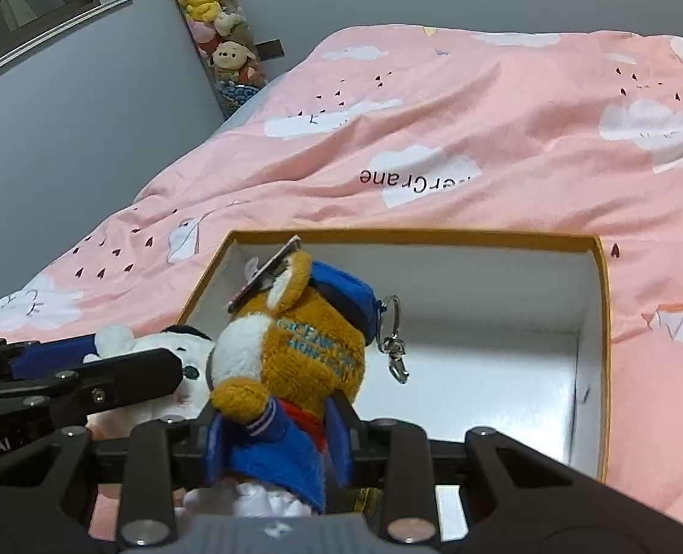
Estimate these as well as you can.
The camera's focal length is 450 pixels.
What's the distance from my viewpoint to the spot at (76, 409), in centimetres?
I'd say 11.3 centimetres.
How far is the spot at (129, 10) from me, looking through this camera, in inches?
Somewhere near 58.1 inches.
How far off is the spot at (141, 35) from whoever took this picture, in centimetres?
It's roughly 155.8 centimetres from the lens.
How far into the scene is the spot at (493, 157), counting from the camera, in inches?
The depth is 20.6 inches.
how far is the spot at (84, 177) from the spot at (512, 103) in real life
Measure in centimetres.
Around 144.3 centimetres, point to point.
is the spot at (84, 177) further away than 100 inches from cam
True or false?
False.
